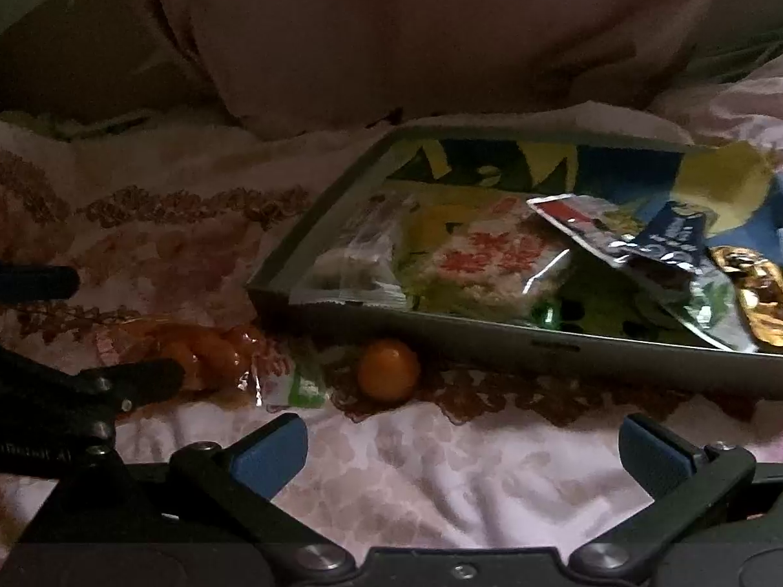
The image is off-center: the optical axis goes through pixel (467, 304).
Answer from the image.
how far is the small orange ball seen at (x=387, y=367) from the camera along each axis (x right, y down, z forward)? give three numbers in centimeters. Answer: (-3.8, 3.3, 23.8)
